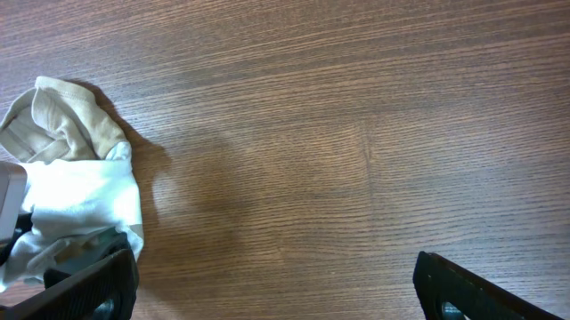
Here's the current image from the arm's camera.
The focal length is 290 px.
[request] My fingers vs the garment located at 62,136: how far apart, left to right? I need it in centimetres.
[reply] left 18.5
[request] please estimate depth for the garment located at 62,136
I need it in centimetres.
[reply] 23.9
